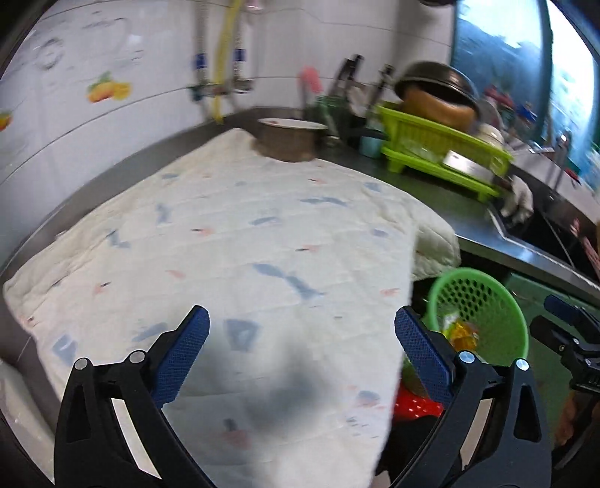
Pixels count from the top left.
Find the distance between the point at (291,89) and the camera.
Roughly 61.7 cm.
What is the direct line distance between the point at (298,230) and the point at (253,95)?
Roughly 58.4 cm.
Work out how far the point at (253,95) is from the camera's viewpoint.
Roughly 65.9 cm.
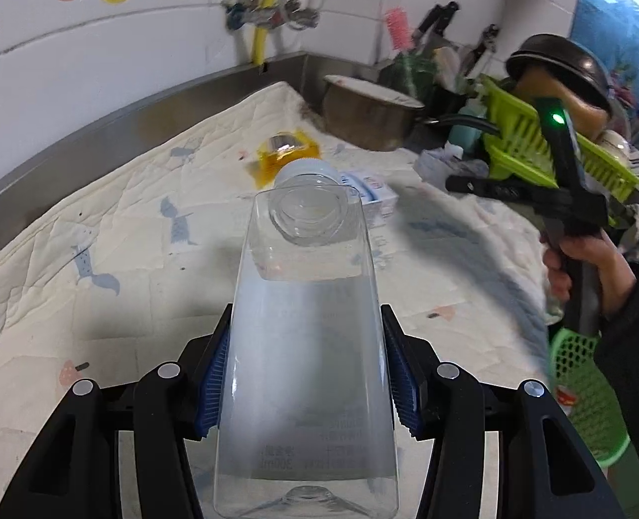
Find the distance between the point at (401,249) and the camera.
Roughly 33.6 cm.
What is the direct line distance between the point at (555,147) and the point at (211,45)?
Roughly 43.3 cm.
Work out how far the point at (211,45) is from the camera's viewpoint.
Roughly 33.3 cm.
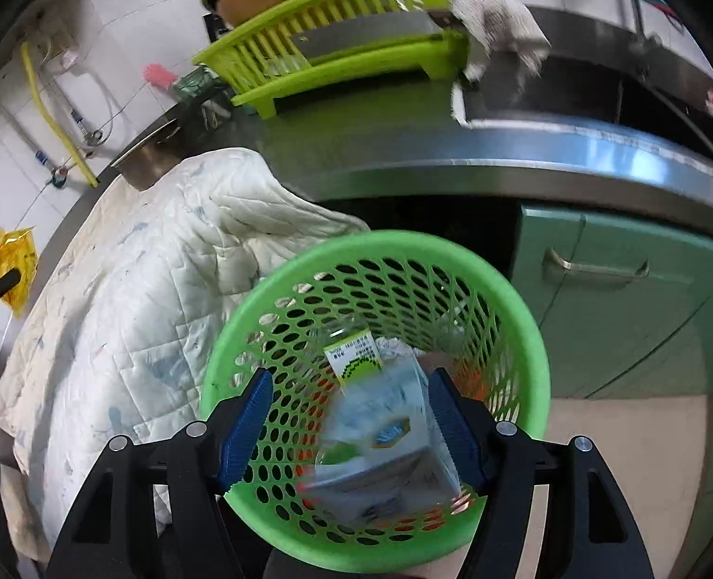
Find the distance between the point at (393,196) and the camera.
Roughly 23.8 cm.
What is the direct line distance between the point at (150,252) and the point at (201,284)?
Roughly 7.2 cm.
Work out how far the point at (531,427) is from the camera's viewpoint.
Roughly 13.1 cm.
